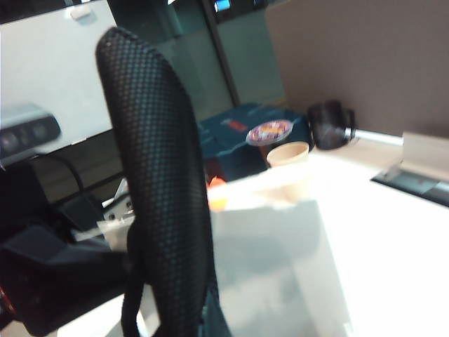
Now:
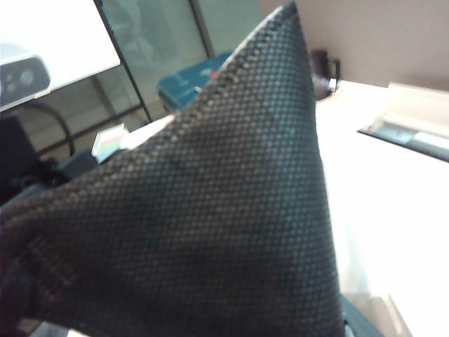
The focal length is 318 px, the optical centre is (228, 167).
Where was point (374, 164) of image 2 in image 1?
[388, 214]
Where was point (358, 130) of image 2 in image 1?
[371, 179]
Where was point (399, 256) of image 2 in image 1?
[412, 313]
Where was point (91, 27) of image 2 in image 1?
hidden
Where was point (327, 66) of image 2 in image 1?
[342, 116]
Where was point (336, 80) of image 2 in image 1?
[351, 129]
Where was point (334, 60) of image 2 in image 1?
[349, 111]
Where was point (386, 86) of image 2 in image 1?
[400, 135]
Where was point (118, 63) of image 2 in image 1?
hidden
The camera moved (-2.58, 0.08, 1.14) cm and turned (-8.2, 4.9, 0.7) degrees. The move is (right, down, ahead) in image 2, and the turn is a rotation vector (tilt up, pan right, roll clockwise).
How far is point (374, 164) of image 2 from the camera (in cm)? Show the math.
In image 1: (388, 214)
Lens distortion: small
Without the rotation = (388, 214) rotated by (8.2, -4.9, -0.7) degrees = (354, 166)
Parallax in x = 354 - 374 = -20 px
Pixels from centre = 354 - 228 = 126 px
Depth = (focal length * move right - pixels from centre * move ahead) / parallax = (318 * (-2.58) - 126 * 1.14) / (-20) = (-820.44 - 143.64) / (-20) = -964.08 / (-20) = 48.2 cm
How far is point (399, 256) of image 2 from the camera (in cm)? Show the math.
In image 1: (412, 313)
Lens distortion: small
Without the rotation = (412, 313) rotated by (8.2, -4.9, -0.7) degrees = (371, 254)
Parallax in x = 371 - 399 = -28 px
Pixels from centre = 371 - 228 = 143 px
Depth = (focal length * move right - pixels from centre * move ahead) / parallax = (318 * (-2.58) - 143 * 1.14) / (-28) = (-820.44 - 163.02) / (-28) = -983.46 / (-28) = 35.1 cm
